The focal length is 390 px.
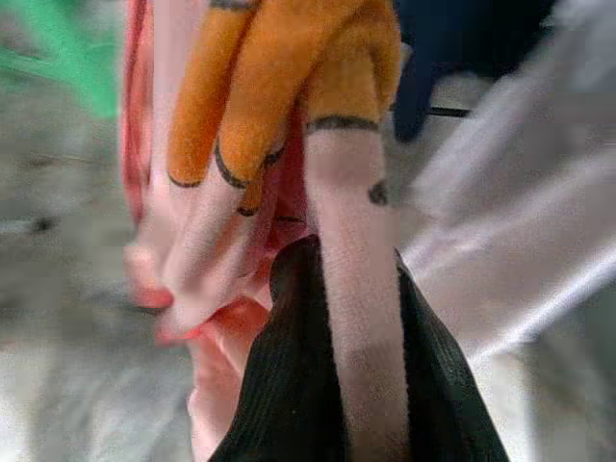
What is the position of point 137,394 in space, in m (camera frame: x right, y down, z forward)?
(-0.270, 0.267, 0.611)

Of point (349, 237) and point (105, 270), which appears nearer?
point (349, 237)

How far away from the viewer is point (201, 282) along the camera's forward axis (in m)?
0.09

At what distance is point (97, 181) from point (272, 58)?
89.2 centimetres

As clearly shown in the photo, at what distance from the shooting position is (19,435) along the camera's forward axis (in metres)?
0.61

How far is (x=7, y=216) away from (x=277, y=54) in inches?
38.68

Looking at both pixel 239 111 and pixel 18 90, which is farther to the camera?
pixel 18 90

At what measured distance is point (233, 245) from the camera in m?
0.08

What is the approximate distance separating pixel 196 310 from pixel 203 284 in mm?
20

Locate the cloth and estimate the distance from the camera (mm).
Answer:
[350, 290], 56 mm

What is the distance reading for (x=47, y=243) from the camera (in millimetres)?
797

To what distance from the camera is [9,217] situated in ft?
2.66

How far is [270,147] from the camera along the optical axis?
6.5 centimetres

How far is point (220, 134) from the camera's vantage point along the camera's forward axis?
0.06m

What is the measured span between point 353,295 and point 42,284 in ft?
2.98

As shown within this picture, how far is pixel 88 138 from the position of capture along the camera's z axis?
33.88 inches

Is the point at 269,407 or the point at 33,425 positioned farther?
the point at 33,425

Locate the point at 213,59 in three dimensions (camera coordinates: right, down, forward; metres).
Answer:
(-0.015, -0.026, 0.060)
